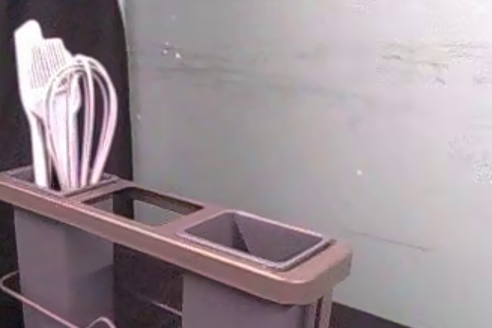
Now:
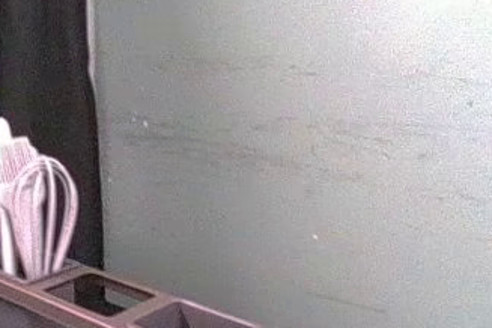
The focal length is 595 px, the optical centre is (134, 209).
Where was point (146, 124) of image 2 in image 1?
[178, 55]
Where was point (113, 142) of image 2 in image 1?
[143, 75]
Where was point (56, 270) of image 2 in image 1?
[94, 183]
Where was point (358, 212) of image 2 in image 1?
[407, 144]
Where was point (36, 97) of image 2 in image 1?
[62, 27]
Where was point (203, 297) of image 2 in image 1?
hidden
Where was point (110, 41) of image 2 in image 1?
out of view
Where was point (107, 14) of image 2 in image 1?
out of view
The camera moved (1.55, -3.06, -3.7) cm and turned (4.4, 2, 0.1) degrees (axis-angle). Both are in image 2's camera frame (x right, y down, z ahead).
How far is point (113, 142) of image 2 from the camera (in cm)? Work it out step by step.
In image 1: (143, 75)
Lens distortion: small
With the camera's turn undone = (143, 75) rotated by (-4.4, -2, -0.1) degrees = (122, 122)
Shift in y = 122 - 142 = -20 px
Pixels from centre = 122 - 209 = -87 px
Depth = (focal length · move down - pixels from centre · move ahead) / shift = (595 · (-3.06) - (-87) · (-3.7)) / (-20) = (-1820.7 - 321.9) / (-20) = -2142.6 / (-20) = 107.1 cm
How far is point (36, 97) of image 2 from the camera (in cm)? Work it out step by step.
In image 1: (62, 27)
Lens distortion: small
With the camera's turn undone = (62, 27) rotated by (-4.4, -2, -0.1) degrees = (42, 75)
Shift in y = 75 - 97 = -22 px
Pixels from centre = 75 - 209 = -134 px
Depth = (focal length · move down - pixels from centre · move ahead) / shift = (595 · (-3.06) - (-134) · (-3.7)) / (-22) = (-1820.7 - 495.8) / (-22) = -2316.5 / (-22) = 105.3 cm
